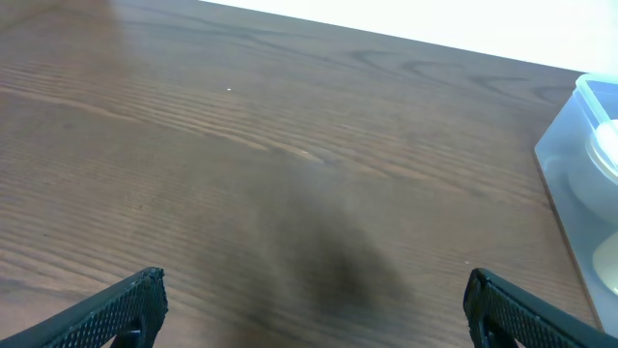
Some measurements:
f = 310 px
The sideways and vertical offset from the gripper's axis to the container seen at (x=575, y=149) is 26.8 centimetres to the right and 4.4 centimetres down.
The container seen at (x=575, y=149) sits 35.2 centimetres from the gripper's fingertips.
